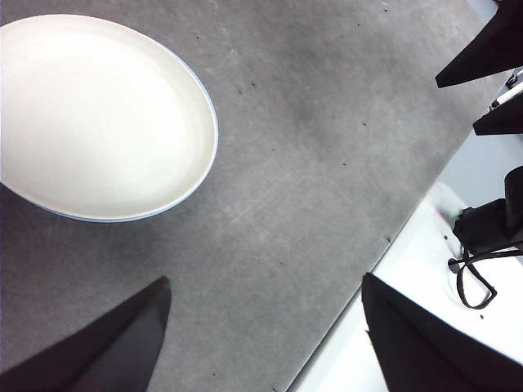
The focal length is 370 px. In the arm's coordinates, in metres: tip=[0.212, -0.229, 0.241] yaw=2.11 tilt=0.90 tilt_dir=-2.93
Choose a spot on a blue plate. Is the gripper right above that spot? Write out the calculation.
Blue plate: at (114, 220)
Where the gripper would land: (167, 349)
Error right in the picture ≈ -0.057 m
Error up in the picture ≈ 0.088 m
Picture right, in the arm's axes = (cos(yaw), sin(yaw)) = (cos(2.11), sin(2.11)) = (-0.513, 0.858)
Picture up, in the arm's axes = (-sin(yaw), cos(yaw)) = (-0.858, -0.513)
Move = error right × picture right + error up × picture up = -0.057 × (-0.513, 0.858) + 0.088 × (-0.858, -0.513) = (-0.046, -0.094) m
Target = tip + move = (0.212, -0.229) + (-0.046, -0.094) = (0.166, -0.323) m
Length of the move = √((-0.046)² + (-0.094)²) = 0.105 m
Lined up (within 0.02 m)? 0.105 ≥ 0.02, so no
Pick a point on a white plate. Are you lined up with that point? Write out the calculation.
White plate: at (97, 114)
Where the gripper would land: (167, 349)
Error right in the picture ≈ -0.091 m
Error up in the picture ≈ 0.197 m
Picture right, in the arm's axes = (cos(yaw), sin(yaw)) = (cos(2.11), sin(2.11)) = (-0.513, 0.858)
Picture up, in the arm's axes = (-sin(yaw), cos(yaw)) = (-0.858, -0.513)
Move = error right × picture right + error up × picture up = -0.091 × (-0.513, 0.858) + 0.197 × (-0.858, -0.513) = (-0.122, -0.179) m
Target = tip + move = (0.212, -0.229) + (-0.122, -0.179) = (0.090, -0.408) m
Length of the move = √((-0.122)² + (-0.179)²) = 0.217 m
Lined up (within 0.02 m)? 0.217 ≥ 0.02, so no
